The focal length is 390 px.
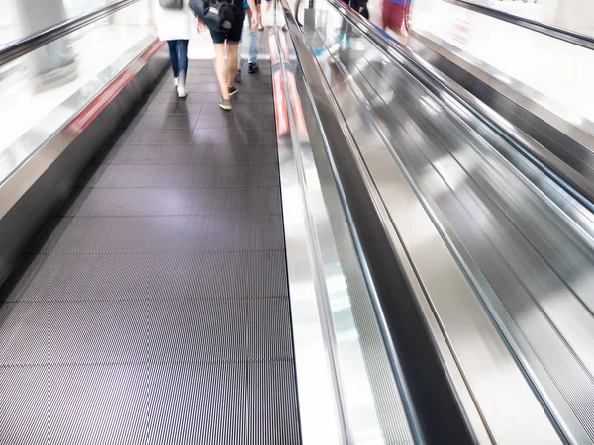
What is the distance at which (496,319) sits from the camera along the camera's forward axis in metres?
1.80

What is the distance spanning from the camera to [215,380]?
169 centimetres

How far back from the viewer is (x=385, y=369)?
4.77ft

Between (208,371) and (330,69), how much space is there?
4.99m

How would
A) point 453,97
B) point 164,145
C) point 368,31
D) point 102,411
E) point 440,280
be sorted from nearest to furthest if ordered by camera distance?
point 102,411 < point 440,280 < point 453,97 < point 164,145 < point 368,31

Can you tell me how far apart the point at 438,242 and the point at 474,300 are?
1.53 feet

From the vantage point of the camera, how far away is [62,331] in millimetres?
1859

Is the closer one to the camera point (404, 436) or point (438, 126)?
point (404, 436)

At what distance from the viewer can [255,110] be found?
4.48 metres

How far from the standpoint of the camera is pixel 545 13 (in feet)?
28.3

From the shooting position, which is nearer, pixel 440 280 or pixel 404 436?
pixel 404 436

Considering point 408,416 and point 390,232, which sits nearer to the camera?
point 408,416

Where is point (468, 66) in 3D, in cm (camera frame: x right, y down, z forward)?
(247, -224, 555)

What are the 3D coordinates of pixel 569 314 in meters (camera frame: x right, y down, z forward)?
(1.28, 0.43, 1.81)

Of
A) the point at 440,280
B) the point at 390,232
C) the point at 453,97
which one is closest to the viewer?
the point at 440,280

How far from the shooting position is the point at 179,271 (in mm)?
2244

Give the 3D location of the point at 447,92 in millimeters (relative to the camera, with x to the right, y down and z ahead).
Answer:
(1217, -1049, 3111)

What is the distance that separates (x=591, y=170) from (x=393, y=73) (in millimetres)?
2389

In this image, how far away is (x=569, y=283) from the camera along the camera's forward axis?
1.92m

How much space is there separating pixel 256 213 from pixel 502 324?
65.4 inches

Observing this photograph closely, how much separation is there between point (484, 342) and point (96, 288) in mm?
1963

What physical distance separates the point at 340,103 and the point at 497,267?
9.60 ft

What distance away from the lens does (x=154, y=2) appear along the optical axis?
6.98 m
